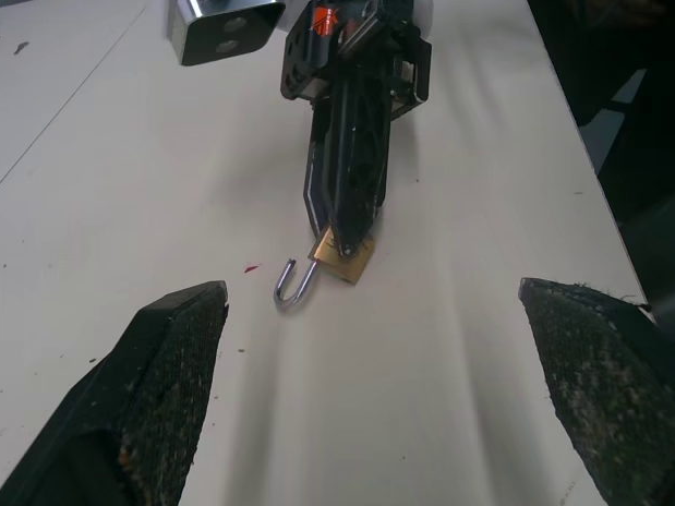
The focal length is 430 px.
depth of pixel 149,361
0.064 metres
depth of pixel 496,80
0.265 metres
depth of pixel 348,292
0.194 metres
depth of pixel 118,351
0.066 metres
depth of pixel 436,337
0.173 metres
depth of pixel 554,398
0.089 metres
